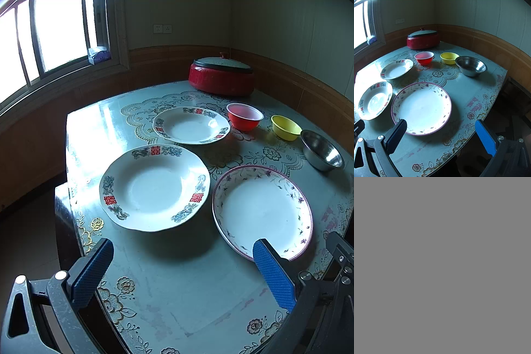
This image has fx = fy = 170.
Input: Between point [118, 166] and the table near [184, 299], which is further from where the shot was taken?
Output: point [118, 166]
Input: Between point [90, 94] and point [221, 105], which is further from where the shot was taken?
Output: point [90, 94]
Input: Between point [307, 219] and point [217, 47], which is further from where the shot was taken?
Output: point [217, 47]
Input: the depth at point [288, 219]?
Output: 27 cm
